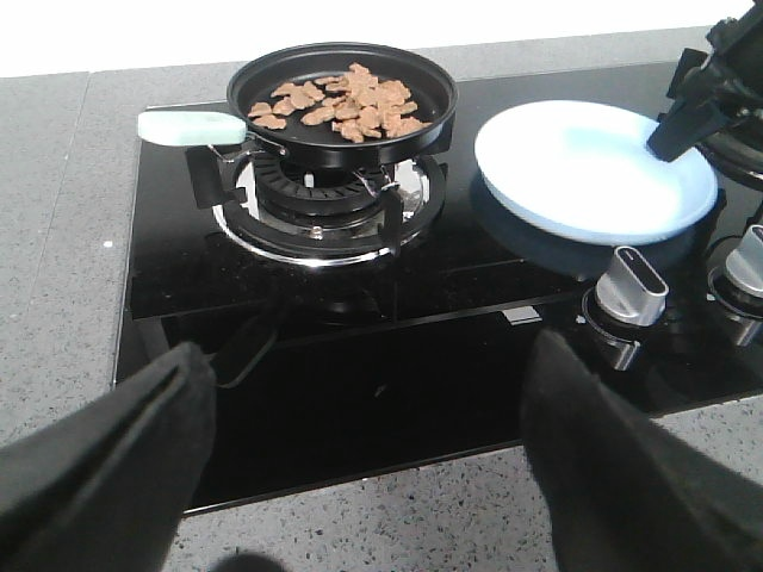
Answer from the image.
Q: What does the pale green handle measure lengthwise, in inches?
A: approx. 2.5 inches
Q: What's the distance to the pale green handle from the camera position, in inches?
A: approx. 12.3 inches
